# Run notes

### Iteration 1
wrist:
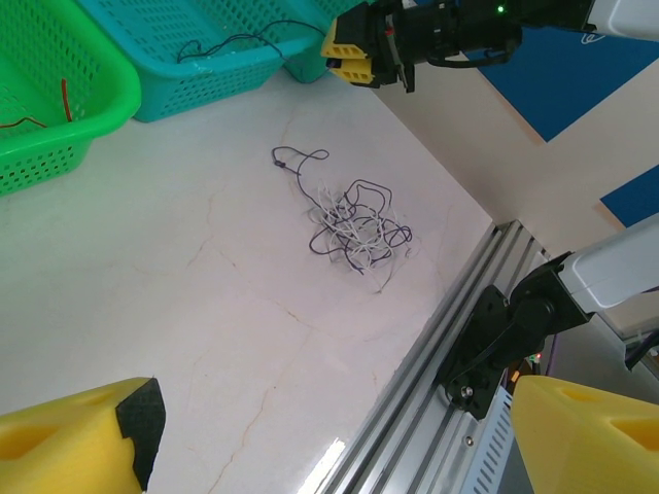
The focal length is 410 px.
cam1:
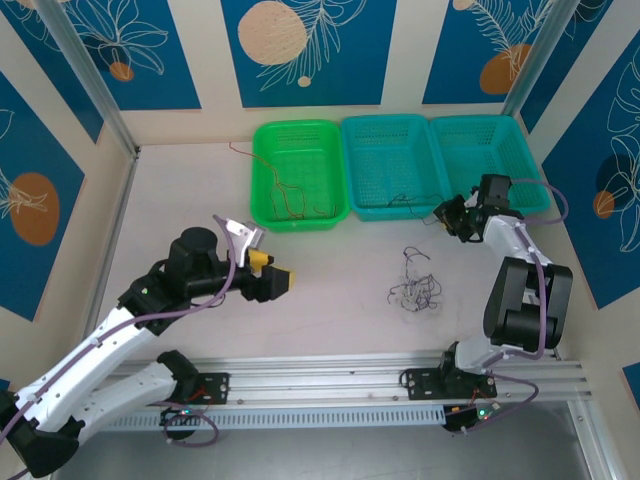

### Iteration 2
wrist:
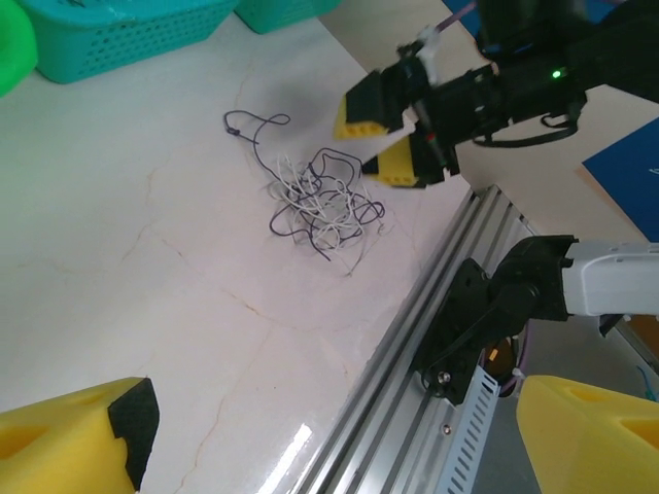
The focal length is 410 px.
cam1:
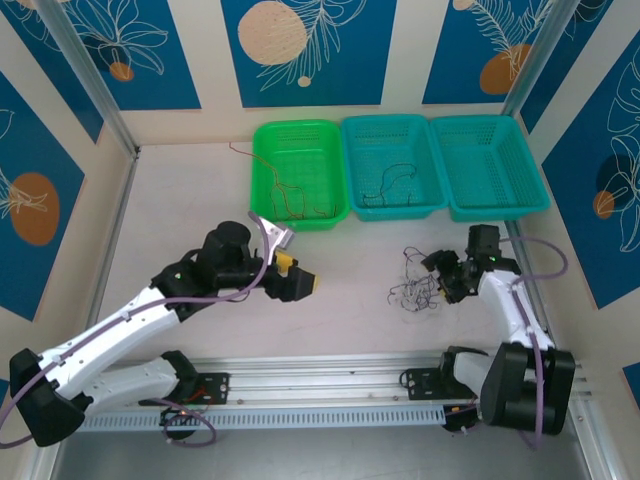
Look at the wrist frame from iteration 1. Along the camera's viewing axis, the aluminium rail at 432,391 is 0.439 m out.
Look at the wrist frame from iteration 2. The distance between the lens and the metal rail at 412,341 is 0.436 m.
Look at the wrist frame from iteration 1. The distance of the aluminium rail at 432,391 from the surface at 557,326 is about 0.145 m.
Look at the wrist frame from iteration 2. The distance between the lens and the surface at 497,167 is 0.679 m.
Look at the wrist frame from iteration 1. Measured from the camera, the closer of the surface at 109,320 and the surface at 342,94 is the surface at 109,320.
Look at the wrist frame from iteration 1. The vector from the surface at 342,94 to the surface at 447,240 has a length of 0.284 m.
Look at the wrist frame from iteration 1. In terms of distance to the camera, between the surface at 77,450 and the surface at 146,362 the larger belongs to the surface at 146,362.
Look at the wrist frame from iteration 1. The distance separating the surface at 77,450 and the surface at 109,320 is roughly 0.278 m.
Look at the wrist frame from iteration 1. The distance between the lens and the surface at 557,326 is 0.406 m.
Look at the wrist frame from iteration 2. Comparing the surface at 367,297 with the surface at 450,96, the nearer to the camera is the surface at 450,96.
